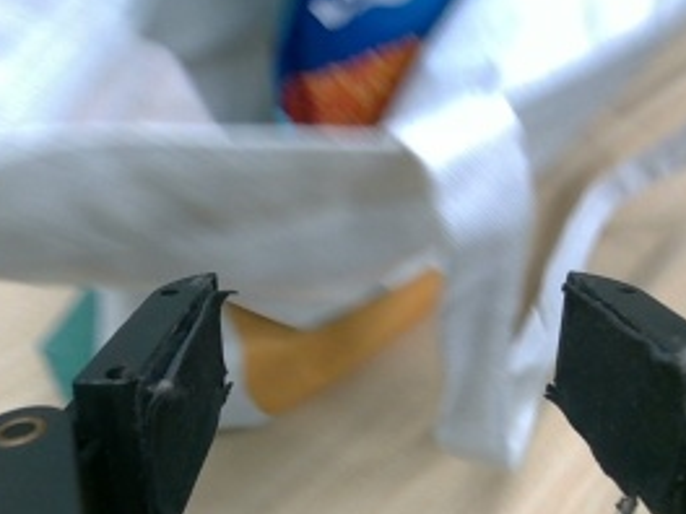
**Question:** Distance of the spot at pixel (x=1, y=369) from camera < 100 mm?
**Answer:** no

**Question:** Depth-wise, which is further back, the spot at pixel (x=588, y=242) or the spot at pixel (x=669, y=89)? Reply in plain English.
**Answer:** The spot at pixel (x=669, y=89) is more distant.

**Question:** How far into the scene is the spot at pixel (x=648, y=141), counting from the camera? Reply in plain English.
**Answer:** Roughly 396 mm from the viewpoint.

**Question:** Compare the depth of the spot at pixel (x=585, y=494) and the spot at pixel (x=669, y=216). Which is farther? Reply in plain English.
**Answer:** The spot at pixel (x=669, y=216) is deeper.

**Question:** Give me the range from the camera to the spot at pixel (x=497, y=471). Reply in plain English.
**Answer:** It's about 241 mm away.

